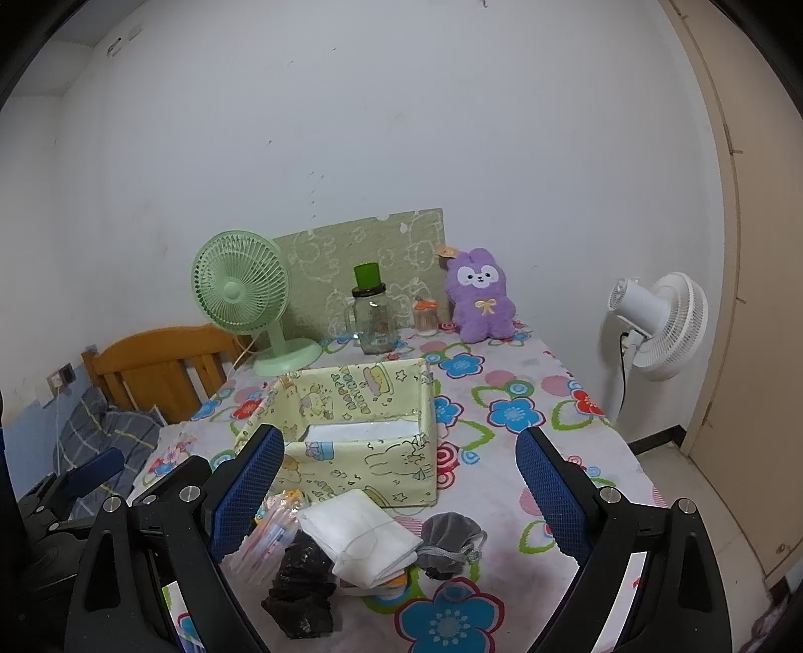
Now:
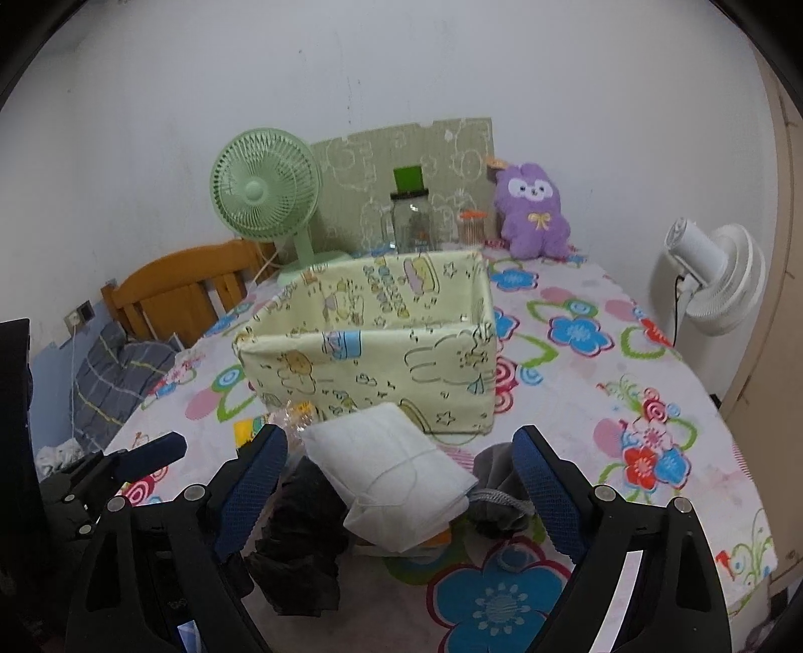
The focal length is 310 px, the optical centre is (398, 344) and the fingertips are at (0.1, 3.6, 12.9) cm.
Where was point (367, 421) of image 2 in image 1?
[341, 504]
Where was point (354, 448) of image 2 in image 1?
[334, 523]
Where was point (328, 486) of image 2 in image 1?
[318, 549]
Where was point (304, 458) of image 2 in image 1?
[299, 531]
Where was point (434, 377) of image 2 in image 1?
[387, 471]
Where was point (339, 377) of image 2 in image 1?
[318, 472]
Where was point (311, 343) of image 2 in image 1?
[297, 450]
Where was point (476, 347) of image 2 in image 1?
[414, 451]
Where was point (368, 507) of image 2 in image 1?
[347, 560]
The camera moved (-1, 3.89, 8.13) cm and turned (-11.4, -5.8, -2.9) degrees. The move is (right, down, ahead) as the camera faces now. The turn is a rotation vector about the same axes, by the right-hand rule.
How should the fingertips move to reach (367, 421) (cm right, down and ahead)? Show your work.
Match in image 1: (341, 504)
Lens distortion: too large to triangulate
Depth: about 17.9 cm
Right of the camera: about -1.9 cm
Down from the camera: about 4.6 cm
From the fingertips = (right, down, depth) - fingertips = (-1.9, 4.6, 17.9) - (0.1, 3.6, 12.9) = (-2.0, 1.0, 5.0) cm
Between the fingers? no
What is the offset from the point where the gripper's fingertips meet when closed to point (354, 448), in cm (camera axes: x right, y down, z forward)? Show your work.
Match in image 1: (334, 523)
Lens distortion: too large to triangulate
Depth: about 15.8 cm
Right of the camera: about -2.4 cm
Down from the camera: about 5.6 cm
From the fingertips = (right, down, depth) - fingertips = (-2.4, 5.6, 15.8) - (0.1, 3.6, 12.9) = (-2.5, 2.0, 2.9) cm
Between the fingers? no
